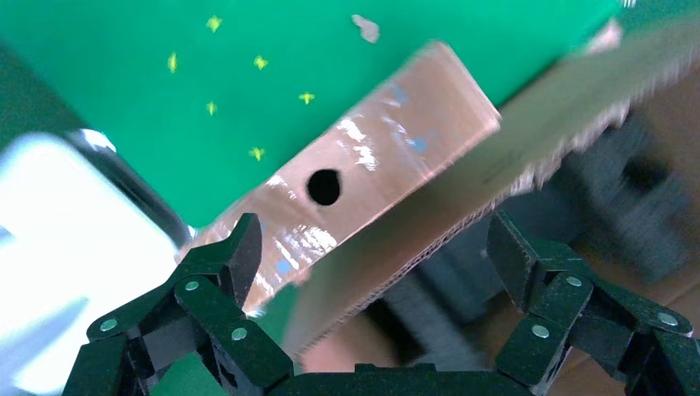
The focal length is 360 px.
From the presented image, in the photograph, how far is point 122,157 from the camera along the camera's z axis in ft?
1.537

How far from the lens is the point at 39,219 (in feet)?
1.642

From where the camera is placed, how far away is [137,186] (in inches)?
18.90

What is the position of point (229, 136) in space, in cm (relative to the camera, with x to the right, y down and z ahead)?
(-15.6, -8.3, 45.3)

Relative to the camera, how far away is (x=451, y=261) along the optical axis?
0.482m

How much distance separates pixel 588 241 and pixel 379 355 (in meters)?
0.327

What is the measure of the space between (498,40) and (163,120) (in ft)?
1.361

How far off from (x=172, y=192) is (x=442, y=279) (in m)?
0.381

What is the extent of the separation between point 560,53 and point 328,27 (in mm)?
264

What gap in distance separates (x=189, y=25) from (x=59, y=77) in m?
0.183

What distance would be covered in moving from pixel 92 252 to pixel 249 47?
1.210 feet

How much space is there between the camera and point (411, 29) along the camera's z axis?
1.330 ft

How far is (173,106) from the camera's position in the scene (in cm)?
44.5

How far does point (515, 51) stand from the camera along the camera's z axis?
40.5 centimetres

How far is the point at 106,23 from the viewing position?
0.421m

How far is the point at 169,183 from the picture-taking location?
476mm

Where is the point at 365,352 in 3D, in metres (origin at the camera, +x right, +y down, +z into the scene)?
(0.018, 0.215, 0.512)

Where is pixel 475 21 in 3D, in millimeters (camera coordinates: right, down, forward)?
(137, -201, 399)
